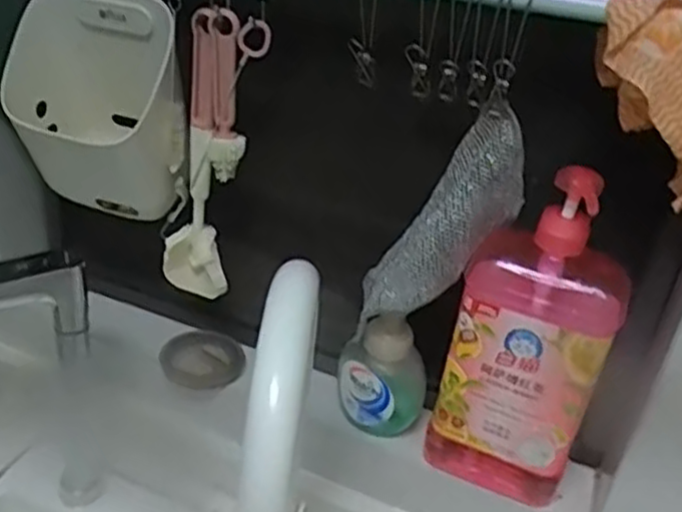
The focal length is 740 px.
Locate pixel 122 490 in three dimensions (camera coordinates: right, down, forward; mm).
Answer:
(-221, 237, 735)

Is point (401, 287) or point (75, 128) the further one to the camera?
point (75, 128)

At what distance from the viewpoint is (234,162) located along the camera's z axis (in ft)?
2.026

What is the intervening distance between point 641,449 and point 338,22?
0.393m

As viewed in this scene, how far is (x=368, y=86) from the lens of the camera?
580mm

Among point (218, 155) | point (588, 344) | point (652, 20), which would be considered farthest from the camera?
point (218, 155)

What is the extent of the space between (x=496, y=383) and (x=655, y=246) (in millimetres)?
157

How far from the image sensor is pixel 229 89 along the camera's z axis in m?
0.592

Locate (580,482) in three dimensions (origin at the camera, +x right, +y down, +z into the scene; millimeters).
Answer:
(213, 202, 681)

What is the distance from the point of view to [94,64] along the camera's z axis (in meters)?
0.683

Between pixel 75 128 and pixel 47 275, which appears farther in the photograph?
pixel 75 128

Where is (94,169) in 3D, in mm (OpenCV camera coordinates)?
(-211, -74, 623)

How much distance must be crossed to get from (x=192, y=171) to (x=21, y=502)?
1.236 ft

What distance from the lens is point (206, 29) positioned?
57.9 cm

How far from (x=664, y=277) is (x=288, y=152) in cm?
30.8

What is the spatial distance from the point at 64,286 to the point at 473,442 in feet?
1.184

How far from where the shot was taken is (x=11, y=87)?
63.4 centimetres

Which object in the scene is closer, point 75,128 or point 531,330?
point 531,330

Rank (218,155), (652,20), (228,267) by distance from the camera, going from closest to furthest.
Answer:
(652,20) < (218,155) < (228,267)

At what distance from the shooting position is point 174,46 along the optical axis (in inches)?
23.30

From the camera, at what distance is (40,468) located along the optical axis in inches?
28.67

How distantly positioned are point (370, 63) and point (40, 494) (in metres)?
0.521

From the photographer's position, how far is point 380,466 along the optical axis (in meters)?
0.751
